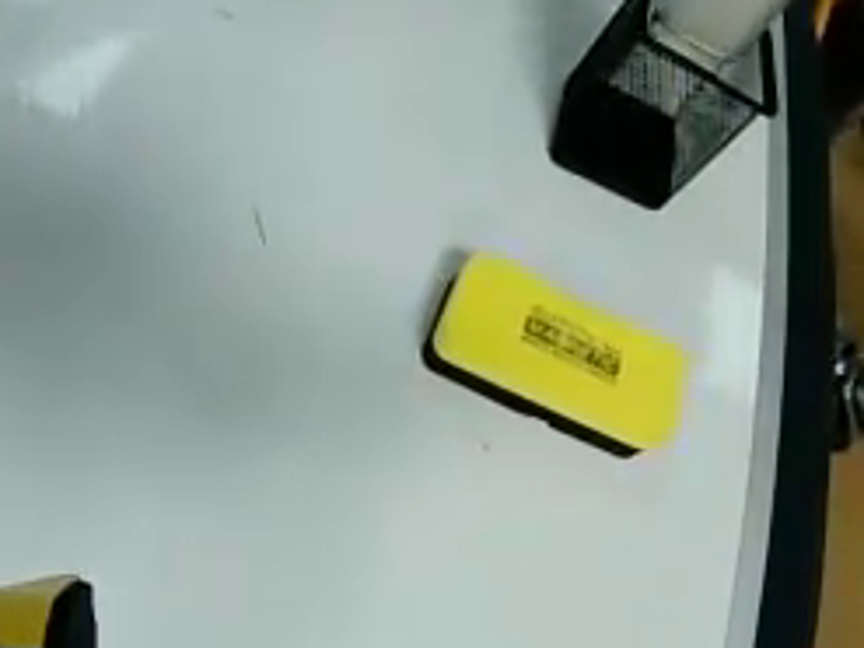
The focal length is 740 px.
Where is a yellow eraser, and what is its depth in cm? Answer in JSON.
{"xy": [529, 345], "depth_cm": 30.4}
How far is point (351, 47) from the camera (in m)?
0.366
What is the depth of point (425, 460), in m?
0.287
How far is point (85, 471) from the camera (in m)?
0.230
